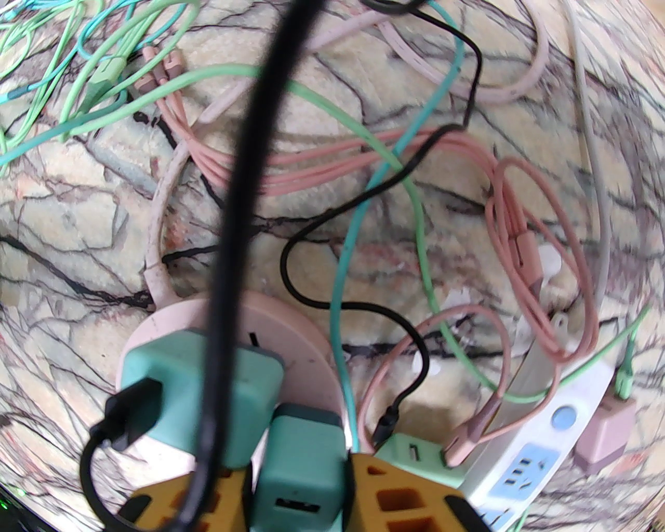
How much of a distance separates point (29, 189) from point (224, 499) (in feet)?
0.675

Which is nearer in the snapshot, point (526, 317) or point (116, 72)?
point (526, 317)

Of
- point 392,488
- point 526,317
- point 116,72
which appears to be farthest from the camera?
point 116,72

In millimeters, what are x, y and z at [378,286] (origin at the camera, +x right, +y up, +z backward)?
(34, -7, -148)

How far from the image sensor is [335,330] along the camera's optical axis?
5.69 inches

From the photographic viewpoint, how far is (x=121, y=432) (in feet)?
0.199

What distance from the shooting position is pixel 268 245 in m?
0.151

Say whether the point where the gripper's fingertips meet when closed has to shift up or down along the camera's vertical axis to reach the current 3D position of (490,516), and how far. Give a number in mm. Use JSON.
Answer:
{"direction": "down", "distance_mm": 80}

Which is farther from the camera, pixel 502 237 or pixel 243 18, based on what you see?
pixel 243 18

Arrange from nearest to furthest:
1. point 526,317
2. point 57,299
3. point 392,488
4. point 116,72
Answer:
point 392,488 < point 526,317 < point 116,72 < point 57,299

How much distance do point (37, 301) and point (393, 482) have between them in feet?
0.682

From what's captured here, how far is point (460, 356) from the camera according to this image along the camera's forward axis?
14.4 centimetres

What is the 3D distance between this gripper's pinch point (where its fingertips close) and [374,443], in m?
0.074

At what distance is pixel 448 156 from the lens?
0.463ft

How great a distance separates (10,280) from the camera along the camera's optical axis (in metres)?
0.166

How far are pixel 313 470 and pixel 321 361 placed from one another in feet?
0.146

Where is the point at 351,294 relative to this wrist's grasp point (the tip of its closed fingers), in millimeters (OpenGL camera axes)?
(20, 38, -59)

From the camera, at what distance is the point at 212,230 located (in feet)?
0.499

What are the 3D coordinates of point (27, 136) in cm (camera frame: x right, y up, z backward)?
(-17.8, 8.7, -15.8)

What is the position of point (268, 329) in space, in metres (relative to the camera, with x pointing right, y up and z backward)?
(-0.010, -0.020, -0.115)

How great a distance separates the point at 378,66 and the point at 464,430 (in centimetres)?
16.7

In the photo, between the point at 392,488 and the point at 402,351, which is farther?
the point at 402,351

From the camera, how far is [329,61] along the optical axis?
0.142 metres

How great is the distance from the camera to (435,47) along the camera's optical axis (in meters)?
0.137

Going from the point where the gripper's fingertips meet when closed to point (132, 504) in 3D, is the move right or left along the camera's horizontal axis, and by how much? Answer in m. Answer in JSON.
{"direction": "left", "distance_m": 0.038}

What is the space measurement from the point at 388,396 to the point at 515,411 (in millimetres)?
64

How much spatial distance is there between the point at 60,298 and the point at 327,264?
0.150 meters
